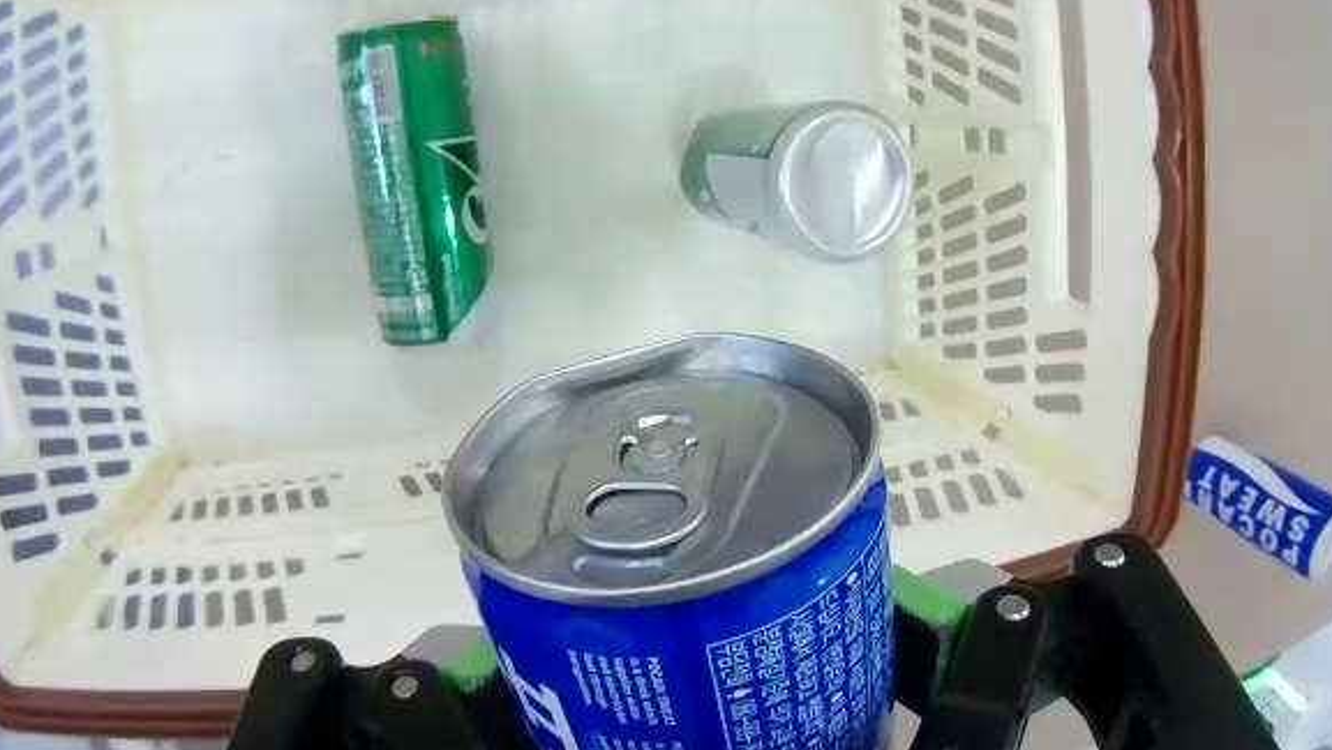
[request] Width of the green can @ column 414, row 174 please. Measure in cm. A rough figure will do.
[reply] 5 cm
[request] Give me a length estimate for the green can @ column 414, row 174. Measure in cm. A rough figure will do.
[reply] 13 cm
[request] hey which is further back, the silver-topped can @ column 799, row 174 or the green can @ column 414, row 174
[reply] The green can
[request] Can you tell me which is farther away, the basket or the blue can @ column 677, row 585?
[reply] The basket
